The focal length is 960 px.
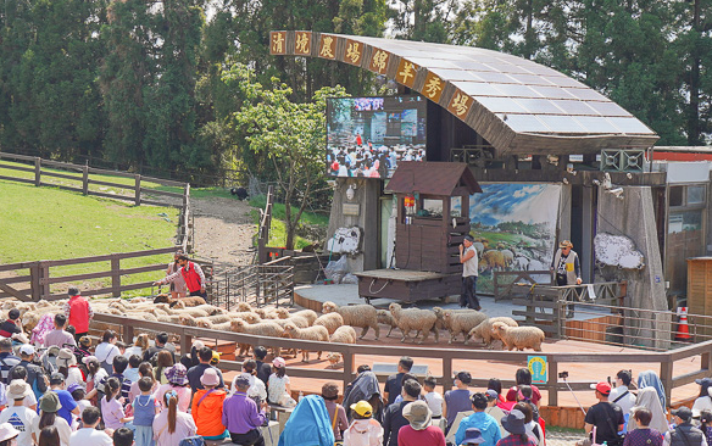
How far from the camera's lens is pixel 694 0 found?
135ft

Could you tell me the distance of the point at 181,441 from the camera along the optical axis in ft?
35.9

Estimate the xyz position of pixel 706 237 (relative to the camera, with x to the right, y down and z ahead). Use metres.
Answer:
(9.34, 0.38, 25.54)

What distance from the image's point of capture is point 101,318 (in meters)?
17.3

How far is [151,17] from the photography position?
47.1 m

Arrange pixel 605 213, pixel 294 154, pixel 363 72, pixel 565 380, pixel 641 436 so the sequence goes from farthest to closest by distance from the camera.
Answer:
1. pixel 363 72
2. pixel 294 154
3. pixel 605 213
4. pixel 565 380
5. pixel 641 436

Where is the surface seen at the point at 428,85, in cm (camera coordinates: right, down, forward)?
(172, -324, 2294)

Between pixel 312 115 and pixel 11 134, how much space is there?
23816 millimetres

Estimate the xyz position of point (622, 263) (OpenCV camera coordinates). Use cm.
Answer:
(630, 97, 2267)

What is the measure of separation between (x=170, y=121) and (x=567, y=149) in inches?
1122

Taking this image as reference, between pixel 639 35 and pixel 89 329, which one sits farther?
pixel 639 35

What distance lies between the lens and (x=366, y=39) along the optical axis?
25.6m

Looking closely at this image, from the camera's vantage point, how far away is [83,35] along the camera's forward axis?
50.6 m

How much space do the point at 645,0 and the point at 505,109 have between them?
70.5 feet

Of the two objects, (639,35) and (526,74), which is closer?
(526,74)

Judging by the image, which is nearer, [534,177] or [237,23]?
[534,177]

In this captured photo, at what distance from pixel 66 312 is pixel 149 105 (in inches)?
1201

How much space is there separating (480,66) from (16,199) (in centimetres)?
1796

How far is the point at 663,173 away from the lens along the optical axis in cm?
2311

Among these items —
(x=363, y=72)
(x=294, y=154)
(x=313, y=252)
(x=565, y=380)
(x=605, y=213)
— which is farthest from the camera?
(x=363, y=72)

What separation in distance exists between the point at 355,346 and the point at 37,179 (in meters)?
25.7

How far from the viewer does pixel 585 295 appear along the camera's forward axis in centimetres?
2211

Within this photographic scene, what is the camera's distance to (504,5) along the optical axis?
44.8 meters
